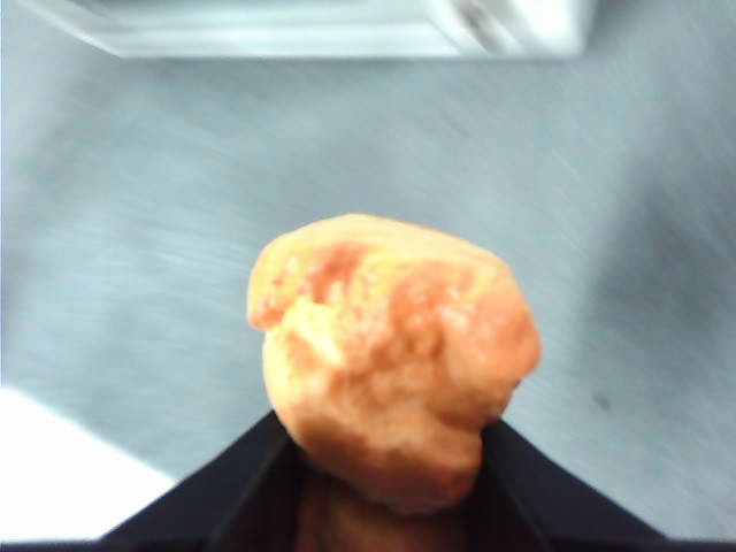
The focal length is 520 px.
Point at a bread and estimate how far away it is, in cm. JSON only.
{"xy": [391, 350], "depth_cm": 8.1}
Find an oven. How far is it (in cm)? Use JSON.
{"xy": [309, 30], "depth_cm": 31.2}
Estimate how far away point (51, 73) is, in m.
0.508
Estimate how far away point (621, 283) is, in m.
0.249
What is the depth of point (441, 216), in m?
0.297
